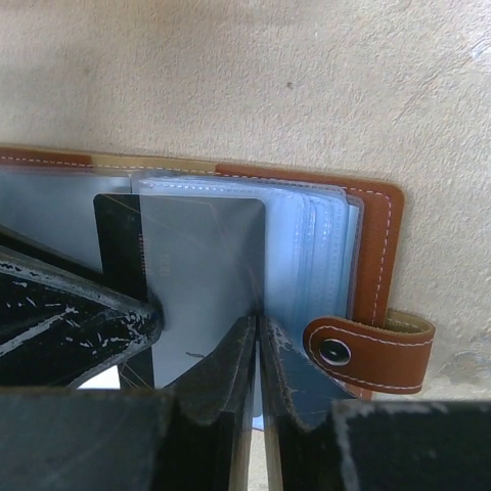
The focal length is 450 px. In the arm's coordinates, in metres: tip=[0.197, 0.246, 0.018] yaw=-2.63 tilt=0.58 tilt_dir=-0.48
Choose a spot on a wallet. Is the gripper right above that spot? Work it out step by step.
Wallet: at (377, 338)
Where the gripper would land: (265, 315)
Gap right in the image ≈ 0.040 m
Gap up in the image ≈ 0.007 m, after correcting for the viewing angle (in raw pixels, the point is below the landing spot)
Image right, in the arm's axes = (cos(yaw), sin(yaw)) = (cos(-2.63), sin(-2.63)) = (-0.872, -0.490)
Image up, in the arm's axes = (-sin(yaw), cos(yaw)) = (0.490, -0.872)
Move = gap right * image right + gap up * image up = 0.040 * (-0.872, -0.490) + 0.007 * (0.490, -0.872) = (-0.031, -0.026) m
Target = tip + move = (0.197, 0.246) + (-0.031, -0.026) = (0.166, 0.220) m
Length of the move = sqrt((-0.031)^2 + (-0.026)^2) = 0.040 m
Lined up (within 0.02 m)? 0.040 >= 0.02, so no
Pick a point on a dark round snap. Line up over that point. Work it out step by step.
Dark round snap: at (335, 353)
Where the gripper would land: (265, 315)
Gap right in the image ≈ 0.028 m
Gap up in the image ≈ 0.000 m
Image right, in the arm's axes = (cos(yaw), sin(yaw)) = (cos(-2.63), sin(-2.63)) = (-0.872, -0.490)
Image up, in the arm's axes = (-sin(yaw), cos(yaw)) = (0.490, -0.872)
Move = gap right * image right + gap up * image up = 0.028 * (-0.872, -0.490) + 0.000 * (0.490, -0.872) = (-0.024, -0.014) m
Target = tip + move = (0.197, 0.246) + (-0.024, -0.014) = (0.173, 0.232) m
Length of the move = sqrt((-0.024)^2 + (-0.014)^2) = 0.028 m
Lined up to begin with (within 0.02 m)? 0.028 >= 0.02, so no
